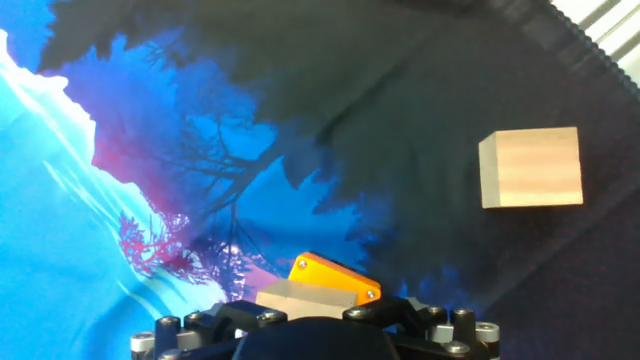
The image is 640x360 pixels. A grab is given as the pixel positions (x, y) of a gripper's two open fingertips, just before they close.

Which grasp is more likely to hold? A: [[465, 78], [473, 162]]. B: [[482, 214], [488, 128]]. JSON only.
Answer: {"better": "B", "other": "slips"}

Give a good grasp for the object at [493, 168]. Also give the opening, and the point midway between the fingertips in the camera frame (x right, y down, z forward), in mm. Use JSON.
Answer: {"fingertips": [[522, 223], [533, 119]], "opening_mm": 88, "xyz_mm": [171, -4, 378]}

